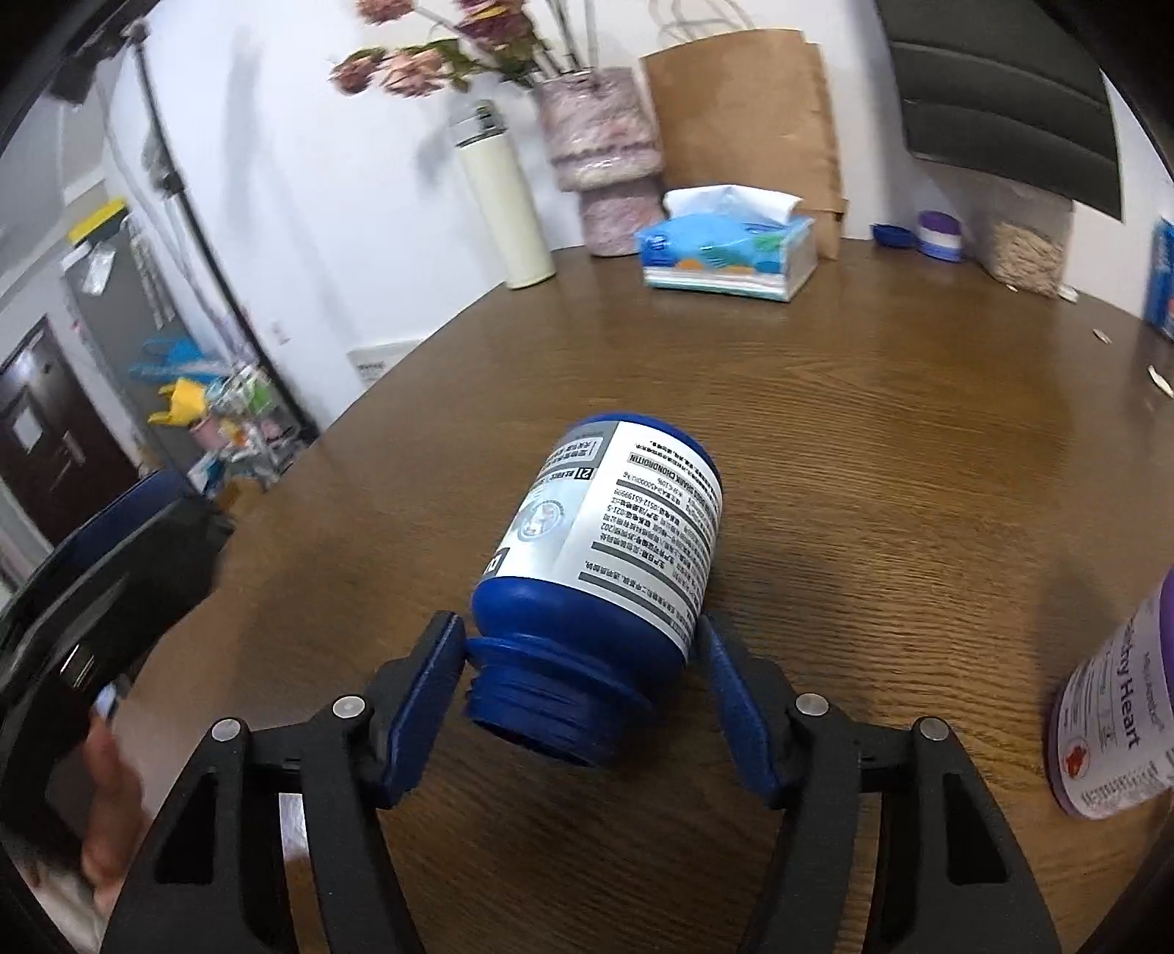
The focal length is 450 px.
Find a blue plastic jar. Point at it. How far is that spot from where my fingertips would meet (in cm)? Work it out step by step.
Where the fingertips would meet: pixel (585, 621), depth ≈ 12.9 cm
Blue plastic jar: pixel (610, 544), depth ≈ 10.9 cm
Forward = object depth − fingertip depth = 10.9 − 12.9 = -2.0 cm
Right of the fingertips ≈ 0.6 cm
Down from the fingertips ≈ -2.5 cm
Straight-line distance = √(forward² + right² + down²) = √((-2.0)² + 0.6² + (-2.5)²) = 3.3 cm
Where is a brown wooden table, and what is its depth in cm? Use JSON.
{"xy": [918, 456], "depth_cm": 17.0}
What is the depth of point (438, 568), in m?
0.204
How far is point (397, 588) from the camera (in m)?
0.201
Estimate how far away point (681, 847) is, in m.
0.099
